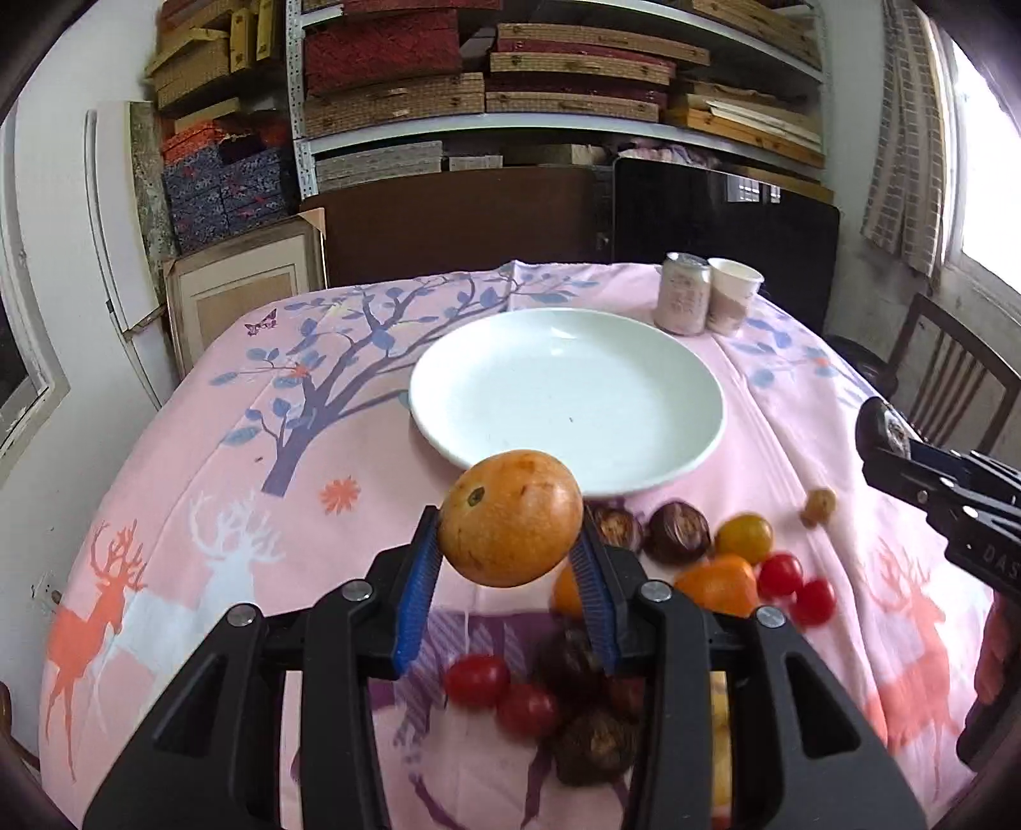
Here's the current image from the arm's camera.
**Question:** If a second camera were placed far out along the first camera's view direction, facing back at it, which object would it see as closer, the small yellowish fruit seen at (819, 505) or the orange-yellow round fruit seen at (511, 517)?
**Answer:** The small yellowish fruit

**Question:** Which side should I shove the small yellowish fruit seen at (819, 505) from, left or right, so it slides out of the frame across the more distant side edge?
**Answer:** Right

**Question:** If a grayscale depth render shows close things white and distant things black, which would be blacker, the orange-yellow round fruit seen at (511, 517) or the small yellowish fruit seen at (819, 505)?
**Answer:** The small yellowish fruit

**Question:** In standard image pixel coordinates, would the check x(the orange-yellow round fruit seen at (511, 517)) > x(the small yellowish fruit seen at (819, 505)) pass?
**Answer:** No

